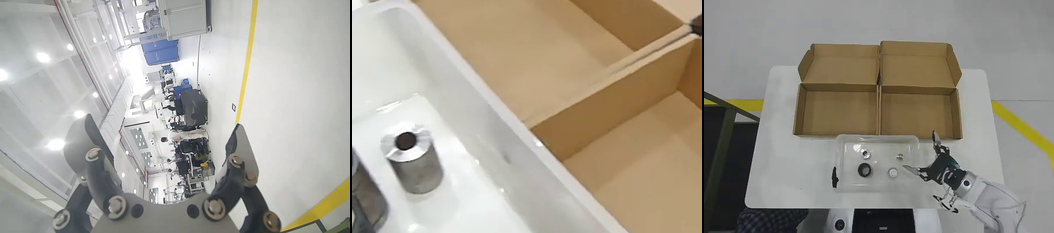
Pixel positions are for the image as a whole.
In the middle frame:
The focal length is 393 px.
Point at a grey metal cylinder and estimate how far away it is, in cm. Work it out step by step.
Location: (412, 158)
Opposite edges: (392, 169), (438, 153)
Apparent span = sqrt((438 - 392)^2 + (169 - 153)^2) = 49 px
Real span ≈ 3.6 cm
Distance from the camera = focal length * real span / apparent span = 393 * 3.6 / 49 = 28.9 cm
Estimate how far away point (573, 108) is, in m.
0.318
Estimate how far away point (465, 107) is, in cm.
32.0
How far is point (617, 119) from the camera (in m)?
0.378
